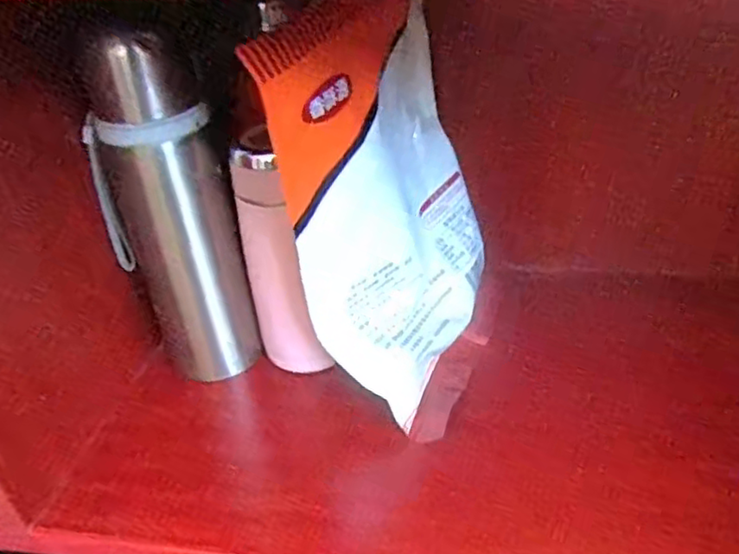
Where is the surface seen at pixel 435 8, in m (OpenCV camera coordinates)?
(0.045, -0.183, 0.445)

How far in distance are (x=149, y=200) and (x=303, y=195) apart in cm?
12.4

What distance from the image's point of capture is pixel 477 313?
1.593 feet

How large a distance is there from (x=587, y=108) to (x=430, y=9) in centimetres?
13.6

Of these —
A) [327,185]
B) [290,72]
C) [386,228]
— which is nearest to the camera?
[290,72]

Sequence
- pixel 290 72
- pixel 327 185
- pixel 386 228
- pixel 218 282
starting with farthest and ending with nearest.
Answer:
1. pixel 218 282
2. pixel 386 228
3. pixel 327 185
4. pixel 290 72

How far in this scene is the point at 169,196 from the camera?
1.336 feet

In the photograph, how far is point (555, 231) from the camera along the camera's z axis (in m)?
0.502

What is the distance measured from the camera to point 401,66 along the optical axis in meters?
0.432

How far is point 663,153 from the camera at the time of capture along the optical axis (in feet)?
1.547

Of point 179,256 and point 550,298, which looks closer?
point 179,256

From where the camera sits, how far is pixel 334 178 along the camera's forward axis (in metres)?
0.353

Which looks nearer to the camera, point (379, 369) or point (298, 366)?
point (379, 369)

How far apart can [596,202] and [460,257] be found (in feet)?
0.376

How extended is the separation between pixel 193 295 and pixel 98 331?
0.068 metres

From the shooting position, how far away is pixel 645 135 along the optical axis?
18.63 inches

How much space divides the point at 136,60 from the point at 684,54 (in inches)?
14.06

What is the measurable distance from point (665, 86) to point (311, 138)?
0.281m

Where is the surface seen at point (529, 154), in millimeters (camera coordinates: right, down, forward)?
(121, -93, 493)

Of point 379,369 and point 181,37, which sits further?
point 379,369

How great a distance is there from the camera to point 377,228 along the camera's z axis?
39.9 cm

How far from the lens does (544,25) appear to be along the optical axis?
457 mm

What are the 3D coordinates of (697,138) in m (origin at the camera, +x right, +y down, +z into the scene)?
(0.235, -0.099, 0.462)
